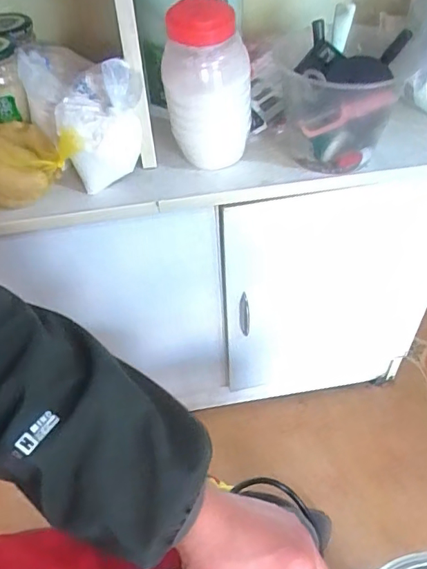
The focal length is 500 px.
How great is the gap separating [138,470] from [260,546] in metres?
0.092

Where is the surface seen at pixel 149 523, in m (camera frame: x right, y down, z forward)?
(-0.038, 0.143, 0.290)

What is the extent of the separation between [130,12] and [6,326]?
375mm

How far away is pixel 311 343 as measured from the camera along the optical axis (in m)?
0.947

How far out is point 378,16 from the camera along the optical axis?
31.51 inches

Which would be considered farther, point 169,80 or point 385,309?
point 385,309

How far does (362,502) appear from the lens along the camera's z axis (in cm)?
99.9

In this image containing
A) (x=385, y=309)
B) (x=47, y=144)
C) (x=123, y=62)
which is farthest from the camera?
(x=385, y=309)

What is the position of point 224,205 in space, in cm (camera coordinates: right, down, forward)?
(1.5, -10.5, 67.8)

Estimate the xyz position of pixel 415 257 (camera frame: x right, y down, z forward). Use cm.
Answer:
(33.7, -4.4, 83.2)

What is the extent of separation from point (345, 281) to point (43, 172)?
510 millimetres

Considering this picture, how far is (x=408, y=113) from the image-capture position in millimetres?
762

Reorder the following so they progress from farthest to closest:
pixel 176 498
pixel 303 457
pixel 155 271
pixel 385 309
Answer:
1. pixel 303 457
2. pixel 385 309
3. pixel 155 271
4. pixel 176 498

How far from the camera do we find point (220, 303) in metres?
0.831

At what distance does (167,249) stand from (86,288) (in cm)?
16.1

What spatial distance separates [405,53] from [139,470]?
680 millimetres

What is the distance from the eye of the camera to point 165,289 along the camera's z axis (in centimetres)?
80.4

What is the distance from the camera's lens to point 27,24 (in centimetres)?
72.2

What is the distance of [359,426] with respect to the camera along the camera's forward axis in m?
1.095

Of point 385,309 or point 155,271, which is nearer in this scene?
point 155,271

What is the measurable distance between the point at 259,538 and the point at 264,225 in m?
0.485

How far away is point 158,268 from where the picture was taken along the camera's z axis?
76.2 cm

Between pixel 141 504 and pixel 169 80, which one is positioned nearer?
pixel 141 504
